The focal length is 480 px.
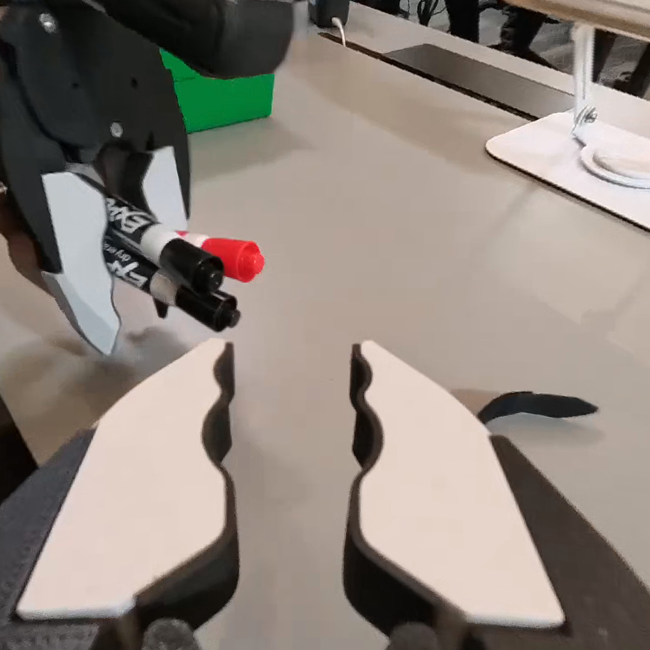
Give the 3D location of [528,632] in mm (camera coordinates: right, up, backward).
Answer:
(26, -40, -61)

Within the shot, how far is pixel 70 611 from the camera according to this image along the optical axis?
5.7 centimetres

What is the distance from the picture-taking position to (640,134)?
0.570 m

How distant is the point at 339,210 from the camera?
0.415 meters

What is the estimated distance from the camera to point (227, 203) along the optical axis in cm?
41.1

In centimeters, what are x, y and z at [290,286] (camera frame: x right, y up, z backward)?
(-2.6, 2.5, -33.9)

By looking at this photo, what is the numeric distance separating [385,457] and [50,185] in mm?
181

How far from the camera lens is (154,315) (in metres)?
0.308

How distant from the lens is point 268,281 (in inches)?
13.45

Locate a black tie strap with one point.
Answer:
(536, 405)

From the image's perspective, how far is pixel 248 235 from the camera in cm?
37.9

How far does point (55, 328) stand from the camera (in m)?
0.291
